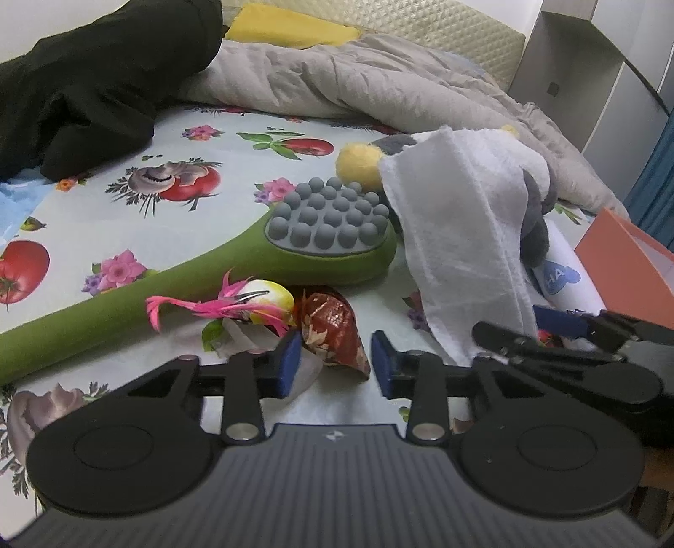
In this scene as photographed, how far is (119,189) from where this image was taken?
0.263 metres

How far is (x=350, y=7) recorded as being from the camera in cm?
128.6

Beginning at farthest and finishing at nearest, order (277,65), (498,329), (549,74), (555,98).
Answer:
(555,98), (549,74), (277,65), (498,329)

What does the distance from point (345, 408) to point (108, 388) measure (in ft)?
0.477

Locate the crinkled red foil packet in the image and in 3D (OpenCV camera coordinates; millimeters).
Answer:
[332, 326], at (-2, 34, 175)

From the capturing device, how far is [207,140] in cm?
36.5

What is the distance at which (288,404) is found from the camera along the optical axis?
0.559 feet

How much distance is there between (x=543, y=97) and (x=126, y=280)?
2.388 m

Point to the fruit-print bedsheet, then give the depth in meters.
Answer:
(177, 139), 0.354 meters

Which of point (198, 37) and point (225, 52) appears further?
point (225, 52)

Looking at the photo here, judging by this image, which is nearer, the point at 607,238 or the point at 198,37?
the point at 607,238

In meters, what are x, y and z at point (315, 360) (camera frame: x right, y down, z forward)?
(-0.012, 0.053, 0.174)

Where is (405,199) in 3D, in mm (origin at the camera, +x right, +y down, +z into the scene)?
(47, -45, 207)

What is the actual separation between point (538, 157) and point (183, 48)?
50.4 centimetres

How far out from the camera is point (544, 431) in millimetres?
50

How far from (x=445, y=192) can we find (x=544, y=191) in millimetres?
233

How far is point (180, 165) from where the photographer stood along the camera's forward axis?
1.023ft

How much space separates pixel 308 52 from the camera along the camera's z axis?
1.498 feet

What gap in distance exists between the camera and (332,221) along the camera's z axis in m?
0.225
